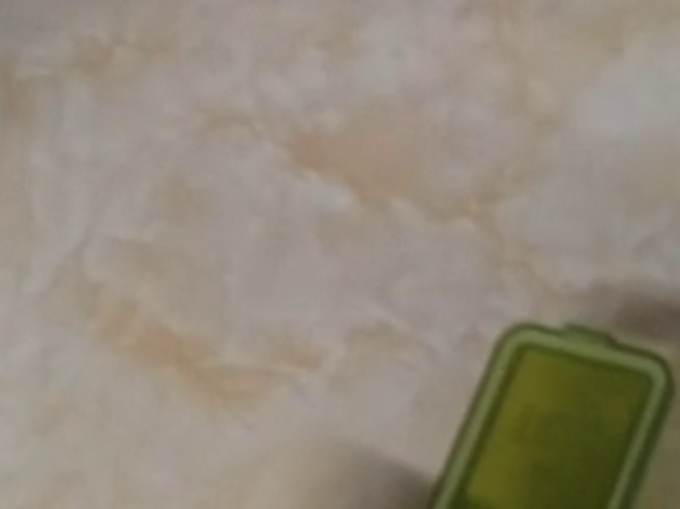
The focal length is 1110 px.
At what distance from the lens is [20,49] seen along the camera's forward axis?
1.005 feet

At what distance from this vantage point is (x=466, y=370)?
192mm

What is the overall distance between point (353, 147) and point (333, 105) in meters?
0.013

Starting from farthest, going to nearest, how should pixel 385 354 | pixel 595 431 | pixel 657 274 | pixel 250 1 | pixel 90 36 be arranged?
pixel 90 36 → pixel 250 1 → pixel 385 354 → pixel 657 274 → pixel 595 431

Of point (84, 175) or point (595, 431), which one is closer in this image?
point (595, 431)

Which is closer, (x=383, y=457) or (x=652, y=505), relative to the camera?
(x=652, y=505)

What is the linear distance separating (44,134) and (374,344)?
0.124 metres

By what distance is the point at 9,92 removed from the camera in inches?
11.81

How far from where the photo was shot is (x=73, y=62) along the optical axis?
290 millimetres

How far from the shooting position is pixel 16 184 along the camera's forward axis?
0.280 metres

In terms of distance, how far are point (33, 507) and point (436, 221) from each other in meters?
0.104

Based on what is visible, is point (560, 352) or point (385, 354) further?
point (385, 354)

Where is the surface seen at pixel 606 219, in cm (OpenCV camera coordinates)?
(4.6, -0.6, 19.0)

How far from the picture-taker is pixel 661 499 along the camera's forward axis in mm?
165

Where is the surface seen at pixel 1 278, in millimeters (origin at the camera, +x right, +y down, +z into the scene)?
(-83, 6, 266)

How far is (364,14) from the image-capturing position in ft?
0.795

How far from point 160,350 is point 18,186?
77mm

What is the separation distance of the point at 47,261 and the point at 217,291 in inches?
2.17

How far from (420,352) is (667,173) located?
5.3cm

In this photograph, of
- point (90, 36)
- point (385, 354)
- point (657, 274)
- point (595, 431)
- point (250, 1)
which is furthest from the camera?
point (90, 36)

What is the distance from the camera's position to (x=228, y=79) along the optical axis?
0.837 ft

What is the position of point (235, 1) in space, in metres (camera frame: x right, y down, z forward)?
(-0.025, -0.062, 0.267)

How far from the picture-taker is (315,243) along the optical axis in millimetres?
221
